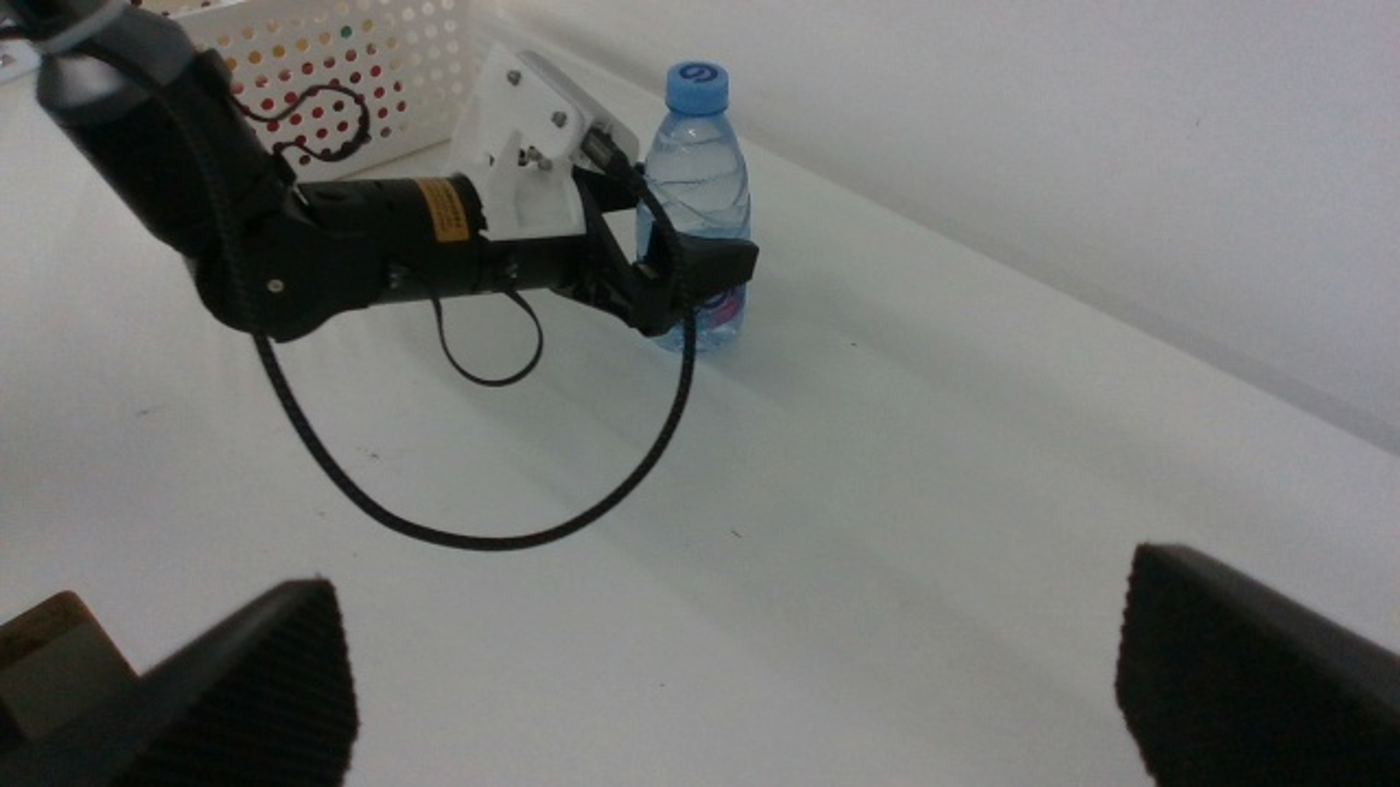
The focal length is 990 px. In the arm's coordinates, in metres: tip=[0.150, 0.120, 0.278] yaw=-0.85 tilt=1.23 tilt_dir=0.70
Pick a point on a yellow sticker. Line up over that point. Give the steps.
Yellow sticker: at (445, 204)
Spot straight below the gripper: below the picture
Offset right in the picture ≈ -0.110 m
Offset up in the picture ≈ 0.305 m
Picture right, in the arm's axes = (cos(yaw), sin(yaw)) = (cos(-0.85), sin(-0.85)) = (0.660, -0.751)
Picture up, in the arm's axes = (-sin(yaw), cos(yaw)) = (0.751, 0.660)
Move = offset right × picture right + offset up × picture up = -0.110 × (0.660, -0.751) + 0.305 × (0.751, 0.660) = (0.156, 0.284) m
Goal = tip + move = (0.150, 0.120) + (0.156, 0.284) = (0.306, 0.404) m
Distance to move = √(0.156² + 0.284²) = 0.324 m
Lined up before the move (within 0.02 m)? 0.324 ≥ 0.02, so no
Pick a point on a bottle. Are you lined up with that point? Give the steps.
Bottle: at (696, 173)
Spot straight below the gripper: below the picture
Offset right in the picture ≈ -0.002 m
Offset up in the picture ≈ 0.397 m
Picture right, in the arm's axes = (cos(yaw), sin(yaw)) = (cos(-0.85), sin(-0.85)) = (0.660, -0.751)
Picture up, in the arm's axes = (-sin(yaw), cos(yaw)) = (0.751, 0.660)
Move = offset right × picture right + offset up × picture up = -0.002 × (0.660, -0.751) + 0.397 × (0.751, 0.660) = (0.297, 0.264) m
Goal = tip + move = (0.150, 0.120) + (0.297, 0.264) = (0.447, 0.384) m
Distance to move = √(0.297² + 0.264²) = 0.397 m
Lined up (within 0.02 m)? 0.397 ≥ 0.02, so no
